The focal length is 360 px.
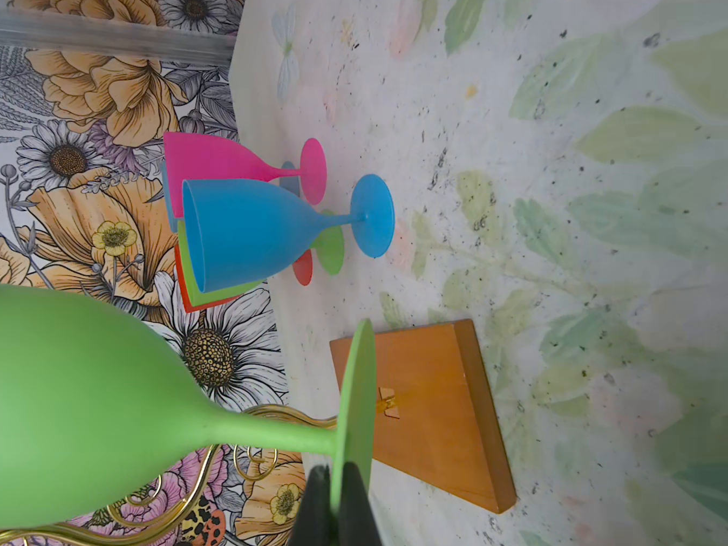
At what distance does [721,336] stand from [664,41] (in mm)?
115

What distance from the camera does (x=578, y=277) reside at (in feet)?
0.665

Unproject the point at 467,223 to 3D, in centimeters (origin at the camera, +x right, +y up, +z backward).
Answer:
(7.0, 3.2, -26.0)

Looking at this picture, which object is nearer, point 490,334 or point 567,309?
point 567,309

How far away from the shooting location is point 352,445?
94 mm

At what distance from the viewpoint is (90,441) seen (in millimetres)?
82

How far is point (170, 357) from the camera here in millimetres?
101

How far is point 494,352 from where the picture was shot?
25.5 cm

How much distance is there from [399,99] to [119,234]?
0.551 meters

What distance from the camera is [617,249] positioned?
0.611 feet

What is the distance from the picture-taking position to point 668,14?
16.0cm

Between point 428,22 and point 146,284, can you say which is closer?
point 428,22

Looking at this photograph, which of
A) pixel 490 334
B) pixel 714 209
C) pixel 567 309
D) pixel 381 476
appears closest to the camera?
pixel 714 209

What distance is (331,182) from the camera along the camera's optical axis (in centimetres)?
41.9

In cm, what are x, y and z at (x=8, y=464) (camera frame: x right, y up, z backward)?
(-8.3, -4.2, -7.7)

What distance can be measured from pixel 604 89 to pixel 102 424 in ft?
0.760

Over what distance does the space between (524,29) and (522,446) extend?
0.234 meters

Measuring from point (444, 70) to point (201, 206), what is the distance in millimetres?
189

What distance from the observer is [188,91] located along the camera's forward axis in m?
0.712

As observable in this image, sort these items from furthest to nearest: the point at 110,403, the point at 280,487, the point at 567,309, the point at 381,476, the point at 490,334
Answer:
the point at 280,487 > the point at 381,476 > the point at 490,334 > the point at 567,309 > the point at 110,403

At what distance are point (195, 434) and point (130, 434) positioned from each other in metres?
0.016

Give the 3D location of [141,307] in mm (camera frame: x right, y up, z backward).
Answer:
(-387, -57, -599)

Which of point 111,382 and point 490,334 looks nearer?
point 111,382
